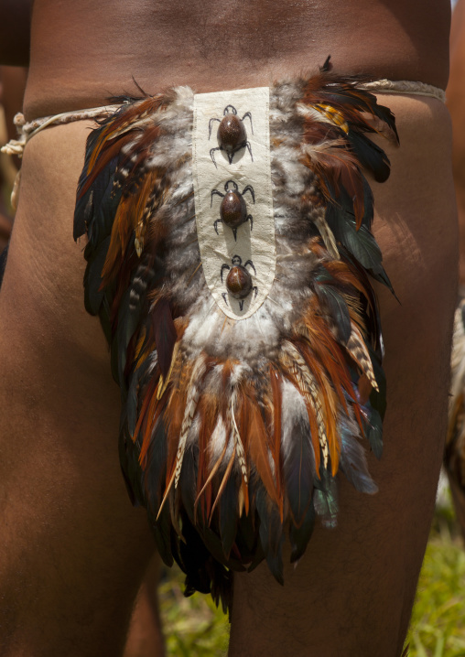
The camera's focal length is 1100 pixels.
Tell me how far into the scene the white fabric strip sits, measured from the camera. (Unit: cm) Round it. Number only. 91
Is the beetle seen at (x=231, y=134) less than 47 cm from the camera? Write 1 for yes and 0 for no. 0
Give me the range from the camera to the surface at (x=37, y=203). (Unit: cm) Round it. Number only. 99
